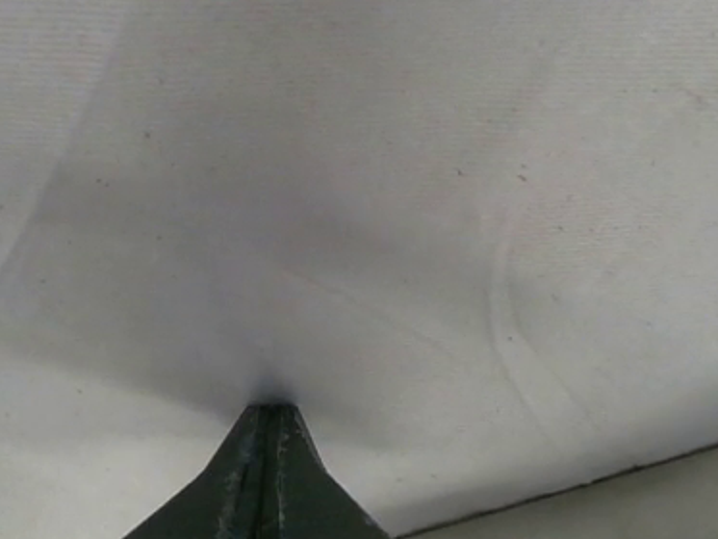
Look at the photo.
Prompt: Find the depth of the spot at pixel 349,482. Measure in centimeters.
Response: 15.6 cm.

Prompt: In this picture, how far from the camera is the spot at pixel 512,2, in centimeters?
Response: 8.7 cm.

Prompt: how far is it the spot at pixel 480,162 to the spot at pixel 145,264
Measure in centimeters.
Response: 5.2 cm.

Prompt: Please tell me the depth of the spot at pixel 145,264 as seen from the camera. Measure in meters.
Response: 0.113 m.

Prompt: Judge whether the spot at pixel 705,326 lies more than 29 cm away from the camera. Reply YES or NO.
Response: NO.

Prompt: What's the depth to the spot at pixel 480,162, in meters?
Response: 0.102 m.

